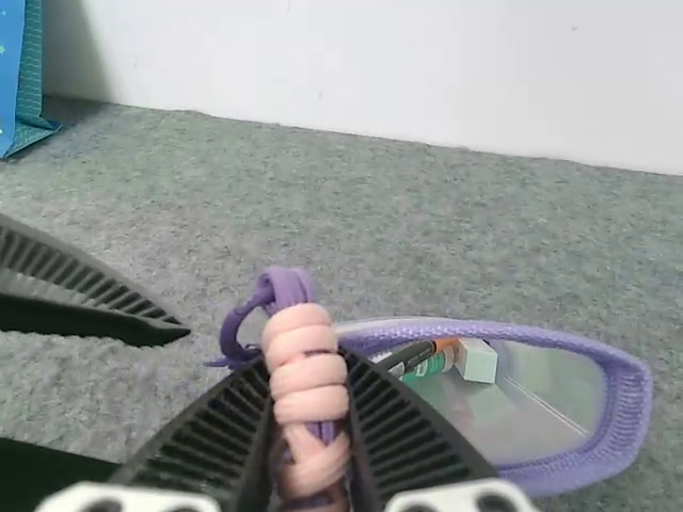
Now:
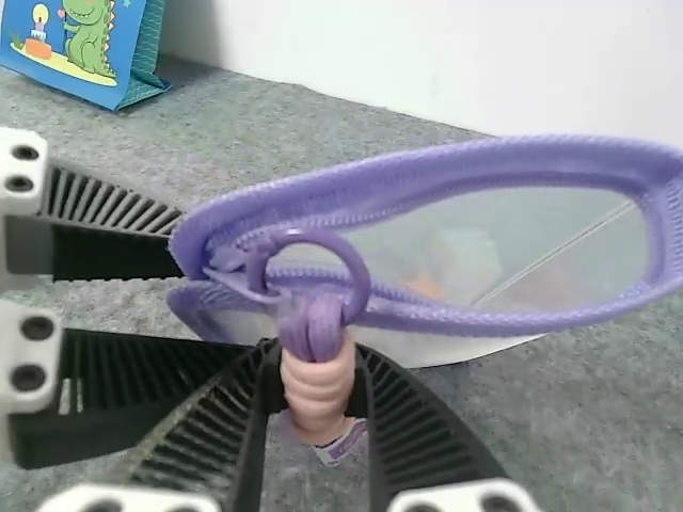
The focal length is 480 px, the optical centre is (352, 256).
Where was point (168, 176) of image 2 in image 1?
[71, 216]
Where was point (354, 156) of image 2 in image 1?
[254, 172]
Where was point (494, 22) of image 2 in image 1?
[362, 38]
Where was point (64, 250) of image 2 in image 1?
out of view
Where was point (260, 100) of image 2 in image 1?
[156, 130]
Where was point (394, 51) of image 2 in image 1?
[277, 71]
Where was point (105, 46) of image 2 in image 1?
out of view
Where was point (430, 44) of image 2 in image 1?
[309, 62]
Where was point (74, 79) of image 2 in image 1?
out of view
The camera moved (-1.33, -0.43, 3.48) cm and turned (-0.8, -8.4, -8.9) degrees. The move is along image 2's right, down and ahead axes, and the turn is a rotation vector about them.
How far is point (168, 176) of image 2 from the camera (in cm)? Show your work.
In image 1: (71, 216)
Lens distortion: small
Without the rotation = (71, 216) rotated by (0.8, 8.4, 8.9) degrees = (167, 177)
Parallax in x = 167 - 168 = -1 px, too small to triangulate
Depth by eye: about 43.2 cm
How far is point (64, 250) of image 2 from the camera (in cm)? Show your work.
In image 1: out of view, so can't triangulate
Depth by eye: about 12.2 cm
